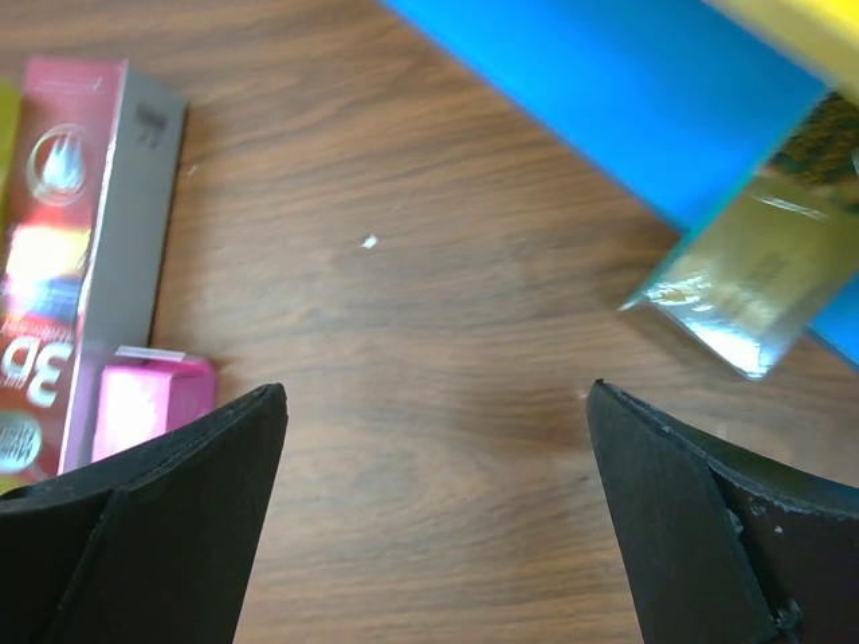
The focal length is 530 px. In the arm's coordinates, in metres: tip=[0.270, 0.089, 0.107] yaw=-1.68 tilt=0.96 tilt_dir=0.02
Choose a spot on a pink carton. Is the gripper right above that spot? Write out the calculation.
Pink carton: pixel (156, 392)
Going straight down, the gripper lands at: (476, 383)
Error right in the image: about -0.140 m
Error up in the image: about -0.003 m
Image right, in the arm's axes = (cos(yaw), sin(yaw)) = (cos(-1.68), sin(-1.68)) = (-0.109, -0.994)
Image up, in the arm's axes = (-sin(yaw), cos(yaw)) = (0.994, -0.109)
Move = error right * image right + error up * image up = -0.140 * (-0.109, -0.994) + (-0.003) * (0.994, -0.109) = (0.012, 0.139) m
Goal = tip + move = (0.270, 0.089) + (0.012, 0.139) = (0.282, 0.228) m
Distance to move = sqrt(0.012^2 + 0.139^2) = 0.140 m
Lined up (within 0.02 m)? 0.140 >= 0.02, so no
